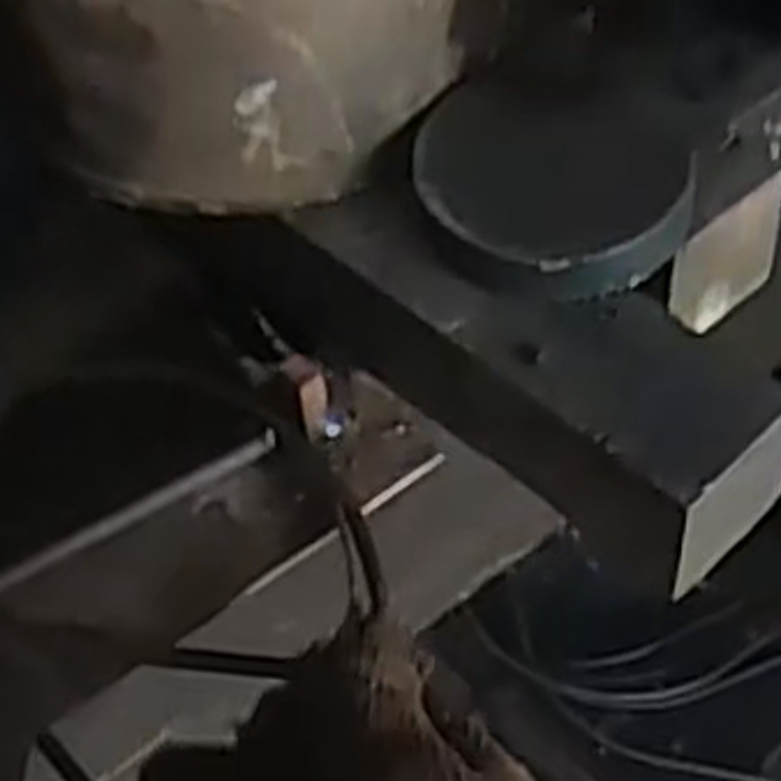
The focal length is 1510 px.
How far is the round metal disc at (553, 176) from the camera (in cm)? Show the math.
Endpoints: (412, 185), (694, 185)
True span ≈ 8.3 cm
Apparent span = 694 − 412 = 282 px
Distance = focal length × true span ÷ apparent span = 1510 × 8.3 ÷ 282 = 44.4 cm
